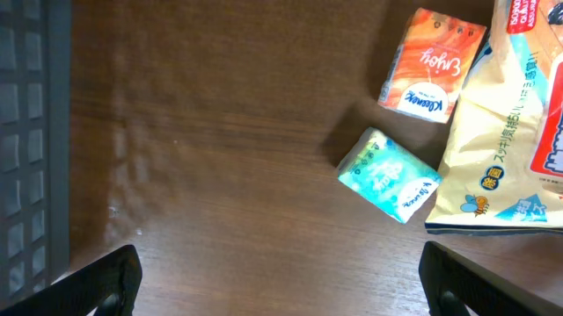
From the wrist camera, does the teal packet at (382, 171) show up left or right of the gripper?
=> right
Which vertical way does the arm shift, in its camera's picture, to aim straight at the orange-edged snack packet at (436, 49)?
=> up
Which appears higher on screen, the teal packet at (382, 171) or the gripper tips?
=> the teal packet at (382, 171)
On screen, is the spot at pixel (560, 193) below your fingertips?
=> no
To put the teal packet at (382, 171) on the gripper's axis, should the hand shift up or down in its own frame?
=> down
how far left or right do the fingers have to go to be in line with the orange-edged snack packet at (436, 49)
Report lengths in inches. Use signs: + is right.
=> 4.5
